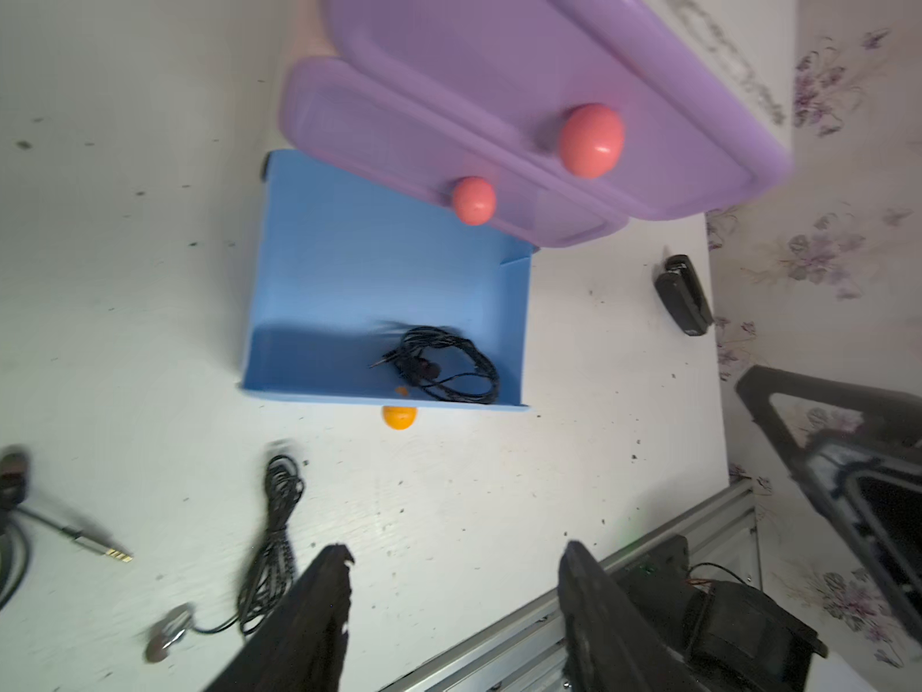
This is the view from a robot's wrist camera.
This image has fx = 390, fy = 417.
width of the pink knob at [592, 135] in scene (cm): 2
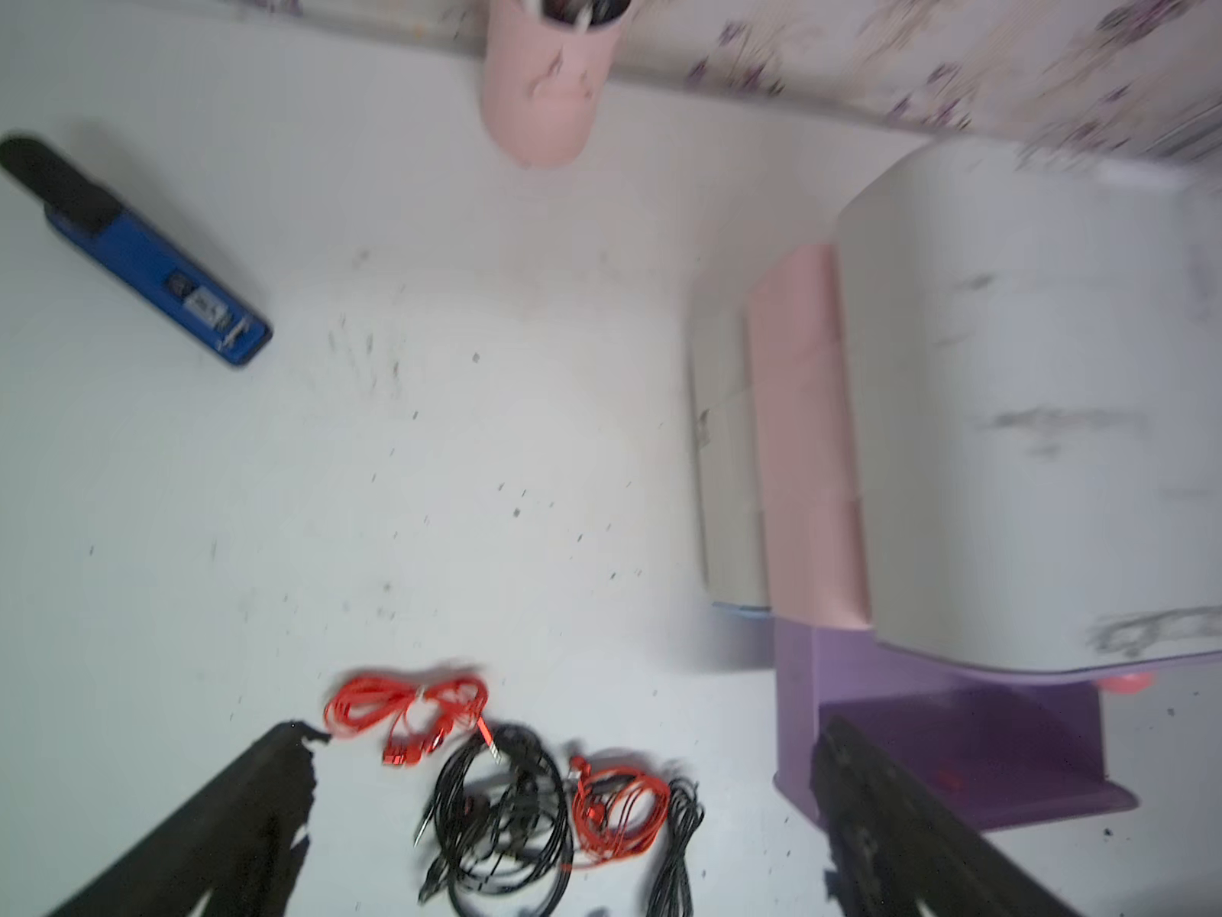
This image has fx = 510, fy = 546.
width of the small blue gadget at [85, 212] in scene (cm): 3
